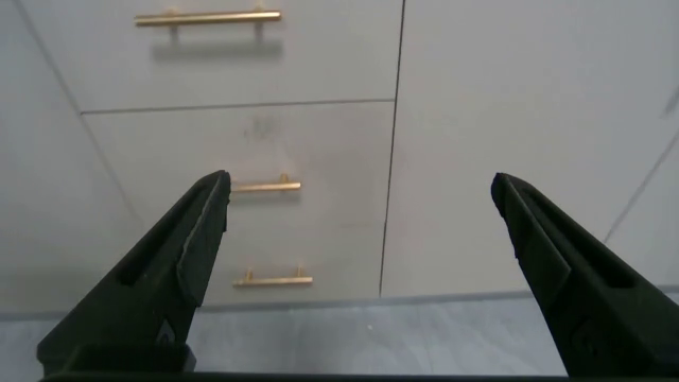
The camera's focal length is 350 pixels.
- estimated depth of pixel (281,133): 50.1 centimetres
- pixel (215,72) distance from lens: 43.1 centimetres
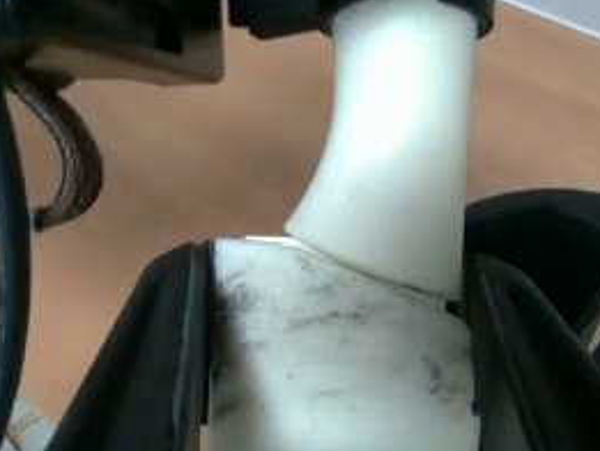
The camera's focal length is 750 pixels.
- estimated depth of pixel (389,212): 12.4 centimetres
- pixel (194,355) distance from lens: 10.6 centimetres
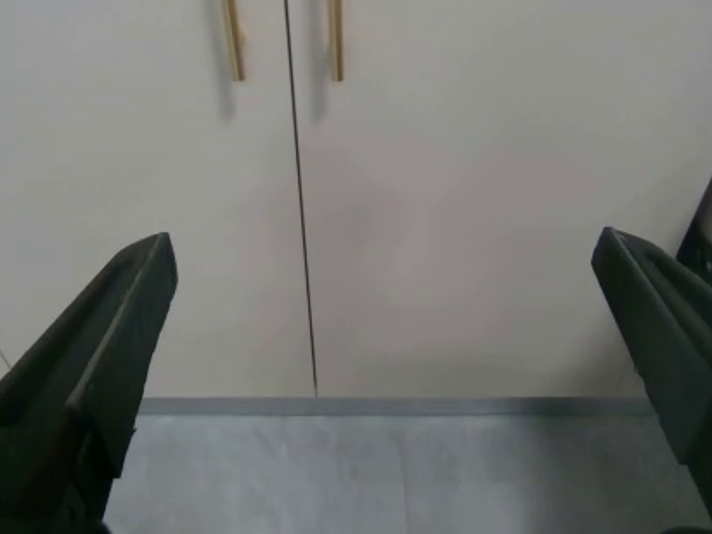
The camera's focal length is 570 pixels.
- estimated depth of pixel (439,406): 90.1 centimetres
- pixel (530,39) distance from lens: 47.8 centimetres
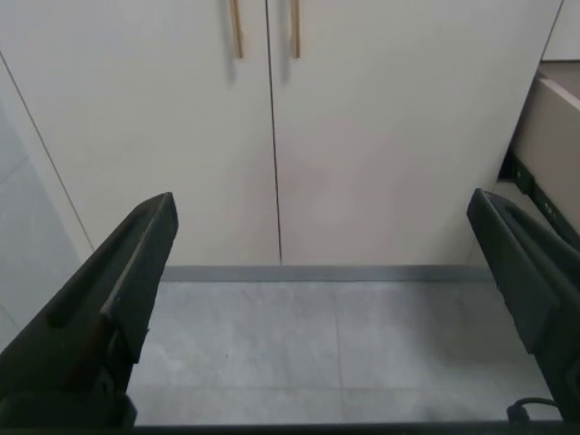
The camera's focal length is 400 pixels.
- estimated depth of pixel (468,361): 81.9 centimetres
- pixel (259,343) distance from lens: 86.8 centimetres
